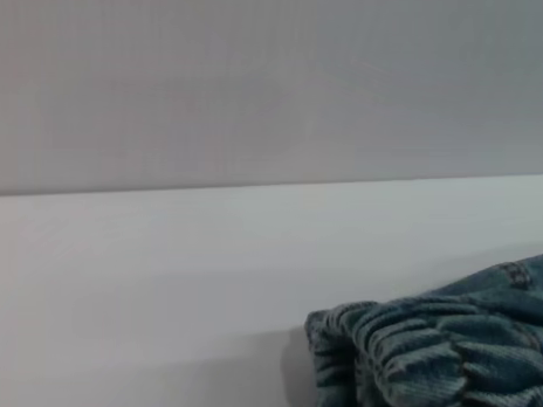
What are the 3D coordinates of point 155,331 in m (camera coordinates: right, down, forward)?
(-0.045, 0.050, 0.277)

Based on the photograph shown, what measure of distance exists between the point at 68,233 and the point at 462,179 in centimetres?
19.1

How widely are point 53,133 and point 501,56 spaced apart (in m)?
0.187

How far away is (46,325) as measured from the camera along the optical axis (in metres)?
0.273

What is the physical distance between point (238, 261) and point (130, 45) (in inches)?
4.02

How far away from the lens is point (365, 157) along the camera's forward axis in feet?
1.094

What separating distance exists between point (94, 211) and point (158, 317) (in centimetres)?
6.5

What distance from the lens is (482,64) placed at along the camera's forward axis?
30.0cm

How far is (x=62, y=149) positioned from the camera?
0.982ft

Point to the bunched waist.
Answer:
(430,379)

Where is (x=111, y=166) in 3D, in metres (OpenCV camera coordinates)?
(-0.071, -0.016, 0.312)

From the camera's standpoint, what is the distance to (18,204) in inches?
12.38

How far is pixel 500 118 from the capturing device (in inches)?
12.91

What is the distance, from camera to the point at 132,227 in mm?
313

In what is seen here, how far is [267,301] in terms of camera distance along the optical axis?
0.294m

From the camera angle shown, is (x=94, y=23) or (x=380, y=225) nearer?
(x=94, y=23)

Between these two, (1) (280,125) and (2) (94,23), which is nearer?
(2) (94,23)
